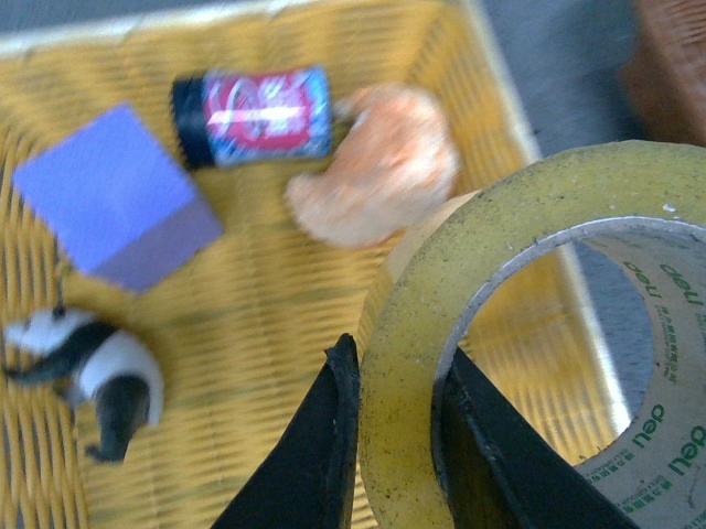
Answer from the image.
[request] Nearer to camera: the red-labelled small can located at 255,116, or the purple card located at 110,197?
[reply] The purple card, I think.
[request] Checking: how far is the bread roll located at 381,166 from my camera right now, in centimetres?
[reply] Estimated at 20.8 cm.
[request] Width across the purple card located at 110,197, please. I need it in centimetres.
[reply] Looks like 5.7 cm.
